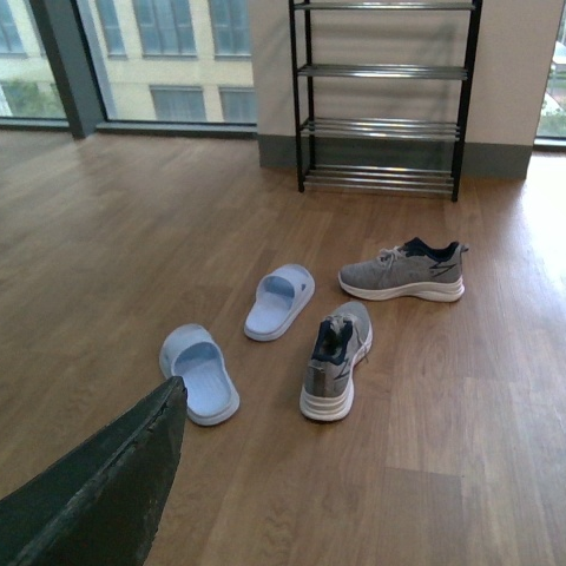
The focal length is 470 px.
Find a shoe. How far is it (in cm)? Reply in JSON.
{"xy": [409, 270], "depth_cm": 96.1}
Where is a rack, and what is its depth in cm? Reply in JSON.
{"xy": [441, 182], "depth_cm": 159.7}
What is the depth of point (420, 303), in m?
1.001
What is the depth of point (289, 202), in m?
1.447
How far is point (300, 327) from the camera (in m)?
0.933
